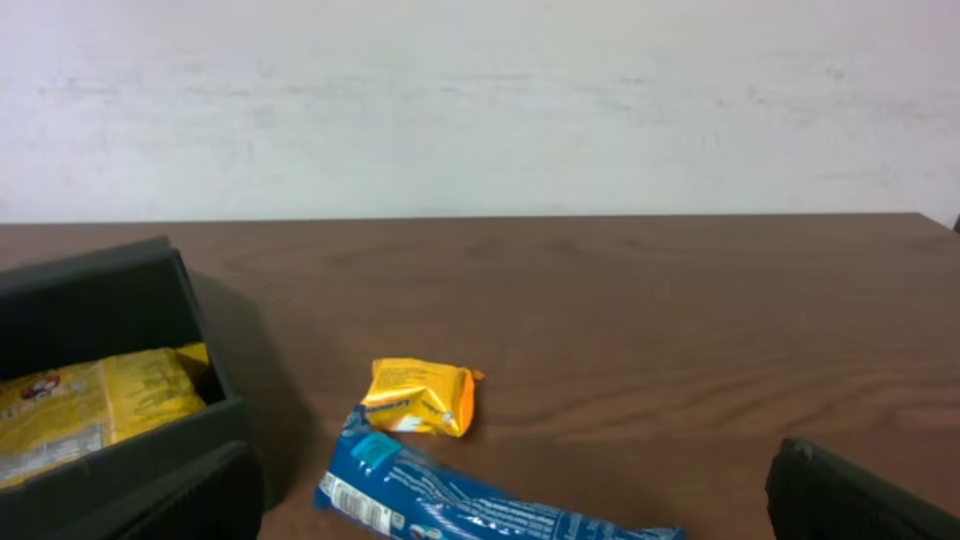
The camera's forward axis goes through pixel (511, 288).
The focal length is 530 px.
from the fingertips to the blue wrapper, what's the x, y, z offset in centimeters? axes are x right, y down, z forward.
(-0.8, 7.3, 13.0)
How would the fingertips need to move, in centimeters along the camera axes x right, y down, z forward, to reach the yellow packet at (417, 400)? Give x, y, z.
(-5.6, 3.2, 21.6)
